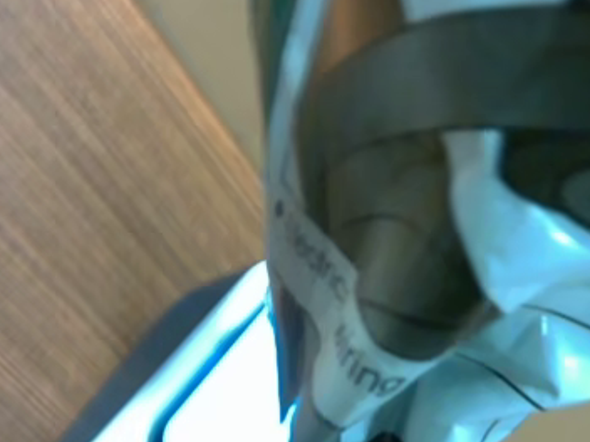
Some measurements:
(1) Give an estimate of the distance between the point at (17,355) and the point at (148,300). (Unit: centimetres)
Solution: 6
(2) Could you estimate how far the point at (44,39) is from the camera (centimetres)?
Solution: 27
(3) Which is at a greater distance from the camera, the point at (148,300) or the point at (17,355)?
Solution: point at (148,300)
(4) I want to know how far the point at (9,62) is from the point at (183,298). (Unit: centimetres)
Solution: 13
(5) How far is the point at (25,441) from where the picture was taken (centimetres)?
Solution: 22
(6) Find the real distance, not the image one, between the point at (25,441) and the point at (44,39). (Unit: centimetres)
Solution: 18
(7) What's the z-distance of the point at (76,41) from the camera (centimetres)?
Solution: 28
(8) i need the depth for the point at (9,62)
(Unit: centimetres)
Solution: 26
